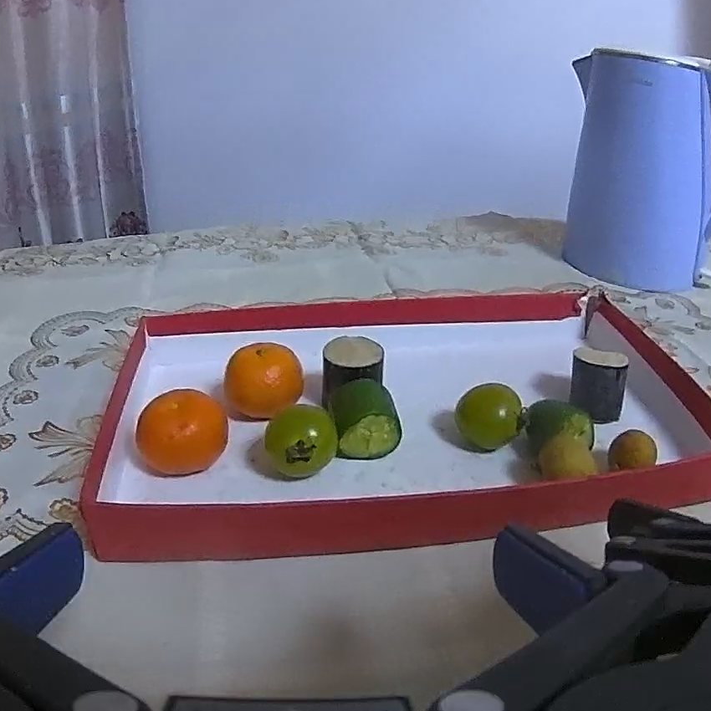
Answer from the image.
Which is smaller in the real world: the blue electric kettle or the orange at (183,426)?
The orange
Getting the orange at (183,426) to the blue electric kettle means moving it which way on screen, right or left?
Right
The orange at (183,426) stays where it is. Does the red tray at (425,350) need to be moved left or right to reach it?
Left
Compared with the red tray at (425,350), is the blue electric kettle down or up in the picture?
Up
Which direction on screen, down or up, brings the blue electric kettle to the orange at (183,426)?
Down
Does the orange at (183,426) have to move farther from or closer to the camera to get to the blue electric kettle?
Farther
